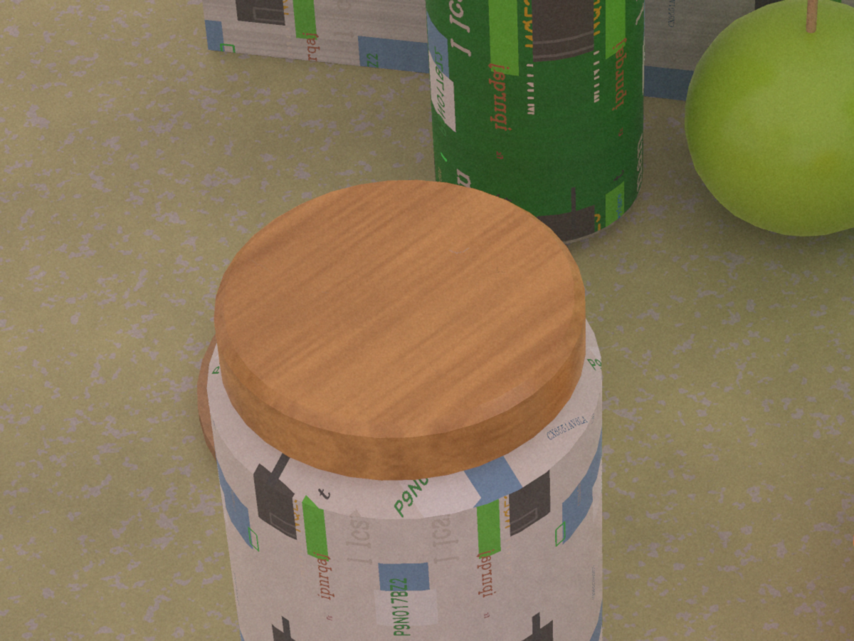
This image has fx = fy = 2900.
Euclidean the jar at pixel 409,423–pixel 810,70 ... 22 centimeters
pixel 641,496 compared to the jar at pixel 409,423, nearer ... The jar at pixel 409,423
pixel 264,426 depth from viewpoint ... 52 centimeters
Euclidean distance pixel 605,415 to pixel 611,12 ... 9 centimeters
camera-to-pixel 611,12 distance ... 68 centimeters
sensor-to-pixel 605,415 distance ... 69 centimeters
